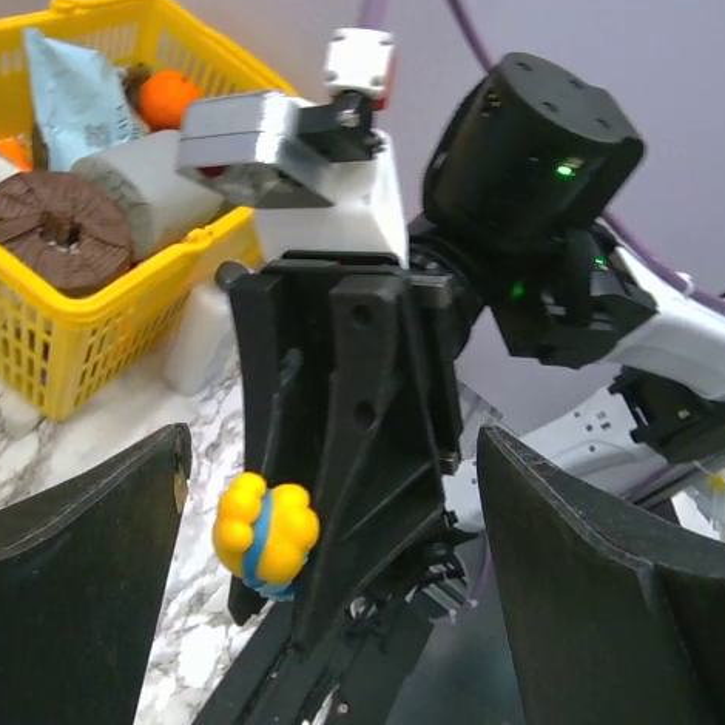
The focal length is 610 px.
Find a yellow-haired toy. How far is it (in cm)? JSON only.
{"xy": [266, 531], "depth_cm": 19.9}
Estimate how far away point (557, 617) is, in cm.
9.0
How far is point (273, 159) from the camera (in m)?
0.177
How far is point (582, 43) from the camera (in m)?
0.618
